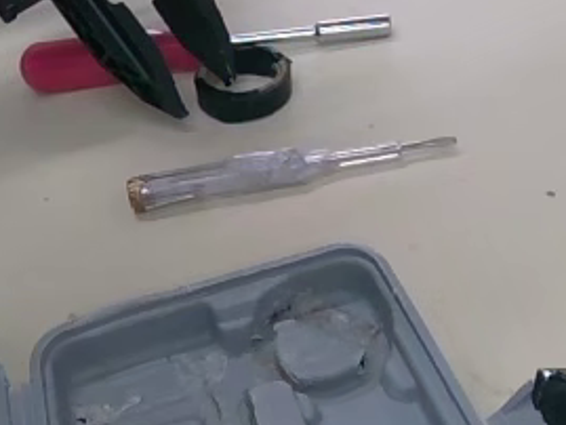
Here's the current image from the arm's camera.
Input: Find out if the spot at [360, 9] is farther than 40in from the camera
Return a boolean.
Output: false
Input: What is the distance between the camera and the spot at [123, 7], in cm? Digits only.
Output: 36.7
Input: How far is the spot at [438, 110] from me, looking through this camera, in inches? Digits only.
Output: 15.1
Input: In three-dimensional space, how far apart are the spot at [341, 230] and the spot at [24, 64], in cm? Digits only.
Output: 18.6
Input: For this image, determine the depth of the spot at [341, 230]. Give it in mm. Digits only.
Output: 330
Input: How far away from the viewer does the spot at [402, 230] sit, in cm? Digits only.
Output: 33.0
